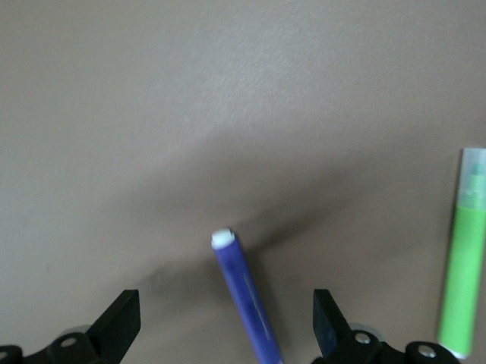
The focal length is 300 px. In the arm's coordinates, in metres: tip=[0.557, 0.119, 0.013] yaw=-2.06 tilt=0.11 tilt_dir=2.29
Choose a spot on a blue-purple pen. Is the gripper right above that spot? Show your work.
Blue-purple pen: pixel (244, 292)
Where the gripper would land: (229, 284)
Error right in the image ≈ 0.010 m
Error up in the image ≈ -0.005 m
Image right, in the arm's axes = (cos(yaw), sin(yaw)) = (cos(-2.06), sin(-2.06)) = (-0.470, -0.883)
Image up, in the arm's axes = (-sin(yaw), cos(yaw)) = (0.883, -0.470)
Move = error right × image right + error up × image up = 0.010 × (-0.470, -0.883) + (-0.005) × (0.883, -0.470) = (-0.009, -0.006) m
Target = tip + move = (0.557, 0.119) + (-0.009, -0.006) = (0.548, 0.113) m
Length of the move = √((-0.009)² + (-0.006)²) = 0.011 m
Lined up (within 0.02 m)? 0.011 < 0.02, so yes
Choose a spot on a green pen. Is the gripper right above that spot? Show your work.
Green pen: pixel (465, 258)
Where the gripper would land: (229, 284)
Error right in the image ≈ 0.141 m
Error up in the image ≈ 0.015 m
Image right, in the arm's axes = (cos(yaw), sin(yaw)) = (cos(-2.06), sin(-2.06)) = (-0.470, -0.883)
Image up, in the arm's axes = (-sin(yaw), cos(yaw)) = (0.883, -0.470)
Move = error right × image right + error up × image up = 0.141 × (-0.470, -0.883) + 0.015 × (0.883, -0.470) = (-0.053, -0.132) m
Target = tip + move = (0.557, 0.119) + (-0.053, -0.132) = (0.504, -0.013) m
Length of the move = √((-0.053)² + (-0.132)²) = 0.142 m
Lined up (within 0.02 m)? 0.142 ≥ 0.02, so no
